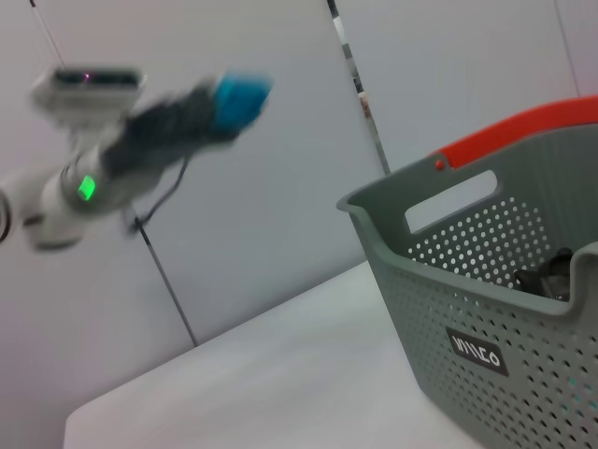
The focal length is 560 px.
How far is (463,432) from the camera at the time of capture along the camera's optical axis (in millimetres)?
448

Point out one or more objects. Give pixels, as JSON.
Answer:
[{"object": "blue block", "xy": [243, 96]}]

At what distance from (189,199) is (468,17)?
0.46m

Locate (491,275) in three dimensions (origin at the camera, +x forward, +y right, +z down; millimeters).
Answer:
(558, 184, 47)

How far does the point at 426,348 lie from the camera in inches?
17.34

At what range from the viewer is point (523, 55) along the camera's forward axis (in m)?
0.66

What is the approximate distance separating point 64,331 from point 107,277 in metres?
0.10

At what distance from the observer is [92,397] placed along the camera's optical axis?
2.804 feet

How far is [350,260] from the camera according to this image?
940 mm

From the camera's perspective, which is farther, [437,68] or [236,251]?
[236,251]

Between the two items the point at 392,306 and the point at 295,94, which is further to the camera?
the point at 295,94

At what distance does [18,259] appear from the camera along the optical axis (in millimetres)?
797

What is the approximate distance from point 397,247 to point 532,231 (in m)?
0.15

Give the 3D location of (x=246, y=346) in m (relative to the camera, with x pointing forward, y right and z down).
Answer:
(0.777, -0.080, 0.163)

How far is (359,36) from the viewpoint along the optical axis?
85.8 centimetres

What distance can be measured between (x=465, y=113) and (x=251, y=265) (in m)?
0.39

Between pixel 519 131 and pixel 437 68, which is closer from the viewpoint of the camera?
pixel 519 131

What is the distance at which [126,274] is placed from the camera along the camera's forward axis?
0.84 m
